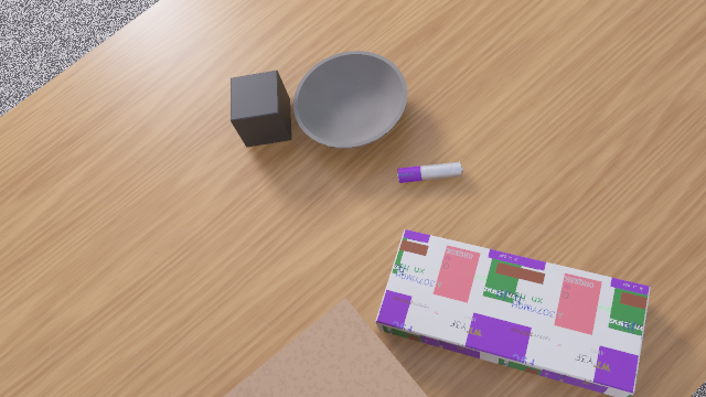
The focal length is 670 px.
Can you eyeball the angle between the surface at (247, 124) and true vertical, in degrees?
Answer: about 1°
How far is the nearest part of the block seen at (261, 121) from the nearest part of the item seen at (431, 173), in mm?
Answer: about 88 mm
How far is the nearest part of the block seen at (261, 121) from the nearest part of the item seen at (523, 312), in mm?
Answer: about 122 mm
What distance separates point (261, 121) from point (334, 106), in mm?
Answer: about 60 mm
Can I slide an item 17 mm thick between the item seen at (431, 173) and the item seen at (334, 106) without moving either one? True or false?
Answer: true
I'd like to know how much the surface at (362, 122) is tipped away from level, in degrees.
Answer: about 0°
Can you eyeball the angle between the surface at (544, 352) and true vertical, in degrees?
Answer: about 90°
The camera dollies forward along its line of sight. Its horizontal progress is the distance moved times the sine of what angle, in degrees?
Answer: about 28°
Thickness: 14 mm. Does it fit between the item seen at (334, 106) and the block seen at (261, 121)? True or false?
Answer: false
